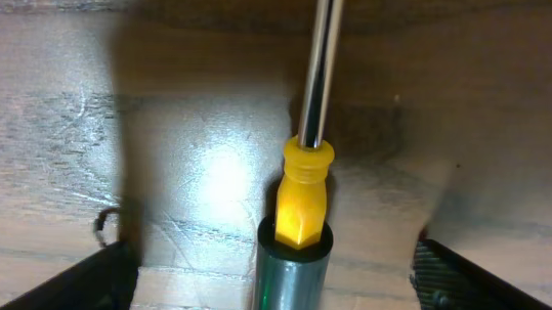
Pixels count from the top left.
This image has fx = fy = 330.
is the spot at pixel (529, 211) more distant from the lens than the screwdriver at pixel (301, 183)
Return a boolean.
True
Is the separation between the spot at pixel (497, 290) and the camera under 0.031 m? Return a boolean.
False
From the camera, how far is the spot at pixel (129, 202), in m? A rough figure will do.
Roughly 0.09 m
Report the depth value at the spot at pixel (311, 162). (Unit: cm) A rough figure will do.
Roughly 7 cm
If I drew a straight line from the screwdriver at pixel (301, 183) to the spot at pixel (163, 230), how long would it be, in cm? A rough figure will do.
Roughly 5 cm
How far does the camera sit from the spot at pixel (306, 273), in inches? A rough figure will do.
Roughly 3 in
